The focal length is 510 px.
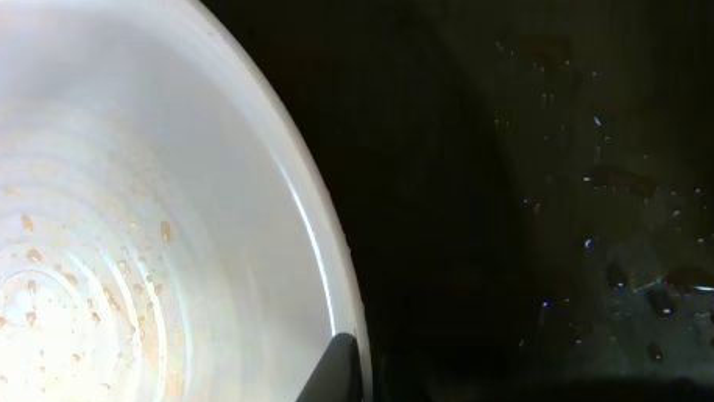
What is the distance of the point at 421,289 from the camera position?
0.101m

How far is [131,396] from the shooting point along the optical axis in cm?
13.2

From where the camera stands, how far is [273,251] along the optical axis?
0.377 ft

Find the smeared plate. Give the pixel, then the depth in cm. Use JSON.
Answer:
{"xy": [75, 209], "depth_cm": 13.2}

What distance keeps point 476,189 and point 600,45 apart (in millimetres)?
33

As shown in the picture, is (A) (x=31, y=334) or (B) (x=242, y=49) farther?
(A) (x=31, y=334)

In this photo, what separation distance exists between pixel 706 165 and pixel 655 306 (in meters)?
0.026

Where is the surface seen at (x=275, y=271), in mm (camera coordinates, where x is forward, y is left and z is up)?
(115, 18, -16)

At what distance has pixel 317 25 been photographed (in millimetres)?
102

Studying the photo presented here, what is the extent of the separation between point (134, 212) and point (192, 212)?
1.7 centimetres

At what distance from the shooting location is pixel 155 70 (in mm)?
119

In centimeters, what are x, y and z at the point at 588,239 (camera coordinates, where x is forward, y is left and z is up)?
(9.1, -4.2, -0.7)

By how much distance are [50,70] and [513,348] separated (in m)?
0.129

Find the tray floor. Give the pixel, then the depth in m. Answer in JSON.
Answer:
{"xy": [604, 209], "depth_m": 0.089}

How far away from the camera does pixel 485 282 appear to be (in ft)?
0.318

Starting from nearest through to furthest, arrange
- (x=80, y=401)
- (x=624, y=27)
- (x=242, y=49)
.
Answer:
(x=624, y=27), (x=242, y=49), (x=80, y=401)

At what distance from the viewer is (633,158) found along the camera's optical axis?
0.286ft

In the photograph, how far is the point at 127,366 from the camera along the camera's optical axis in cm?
13.3

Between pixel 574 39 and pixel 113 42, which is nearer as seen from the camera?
pixel 574 39
